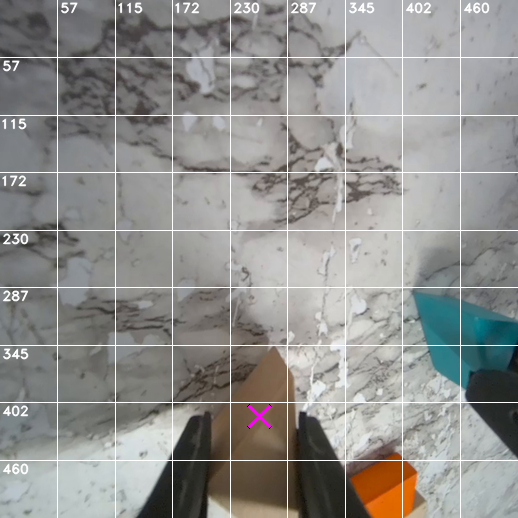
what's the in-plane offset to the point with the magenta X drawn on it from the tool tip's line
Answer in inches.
Roughly 0.1 inches to the right and 0.6 inches up.
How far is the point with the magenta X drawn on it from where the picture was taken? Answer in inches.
It's 3.2 inches away.
